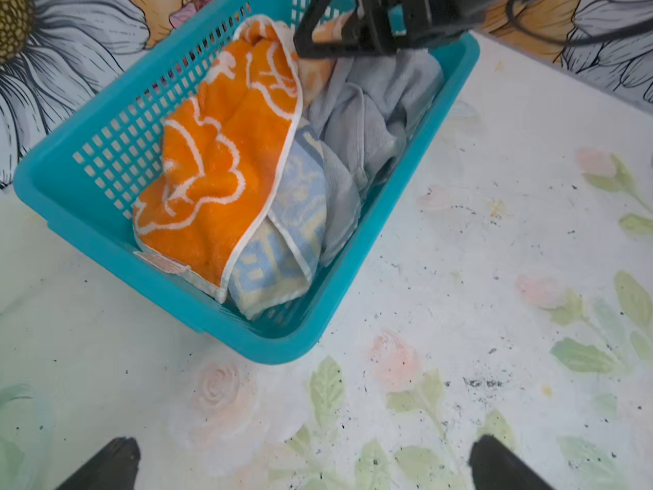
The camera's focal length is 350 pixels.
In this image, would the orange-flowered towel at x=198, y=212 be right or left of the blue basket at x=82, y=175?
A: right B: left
A
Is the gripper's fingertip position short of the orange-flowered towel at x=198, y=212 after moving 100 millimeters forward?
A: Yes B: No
A
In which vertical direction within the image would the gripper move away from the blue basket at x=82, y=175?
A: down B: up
A
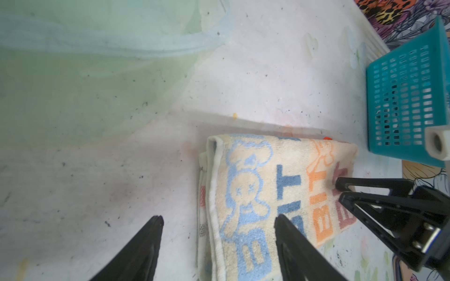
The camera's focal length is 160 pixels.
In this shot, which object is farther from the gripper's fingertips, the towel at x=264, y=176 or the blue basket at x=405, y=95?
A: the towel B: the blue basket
B
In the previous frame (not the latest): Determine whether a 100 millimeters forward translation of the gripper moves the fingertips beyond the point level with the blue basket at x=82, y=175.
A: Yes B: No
B
